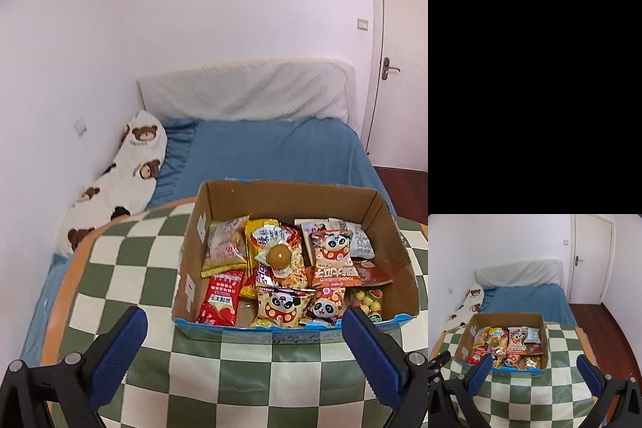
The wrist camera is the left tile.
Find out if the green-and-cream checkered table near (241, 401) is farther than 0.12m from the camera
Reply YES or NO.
YES

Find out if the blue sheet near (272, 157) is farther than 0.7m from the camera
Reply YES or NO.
YES

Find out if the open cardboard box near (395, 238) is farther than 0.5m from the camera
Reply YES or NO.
NO

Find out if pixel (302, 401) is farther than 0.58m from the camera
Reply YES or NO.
NO

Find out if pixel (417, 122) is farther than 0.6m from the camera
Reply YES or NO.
YES

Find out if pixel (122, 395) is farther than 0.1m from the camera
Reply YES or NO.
YES

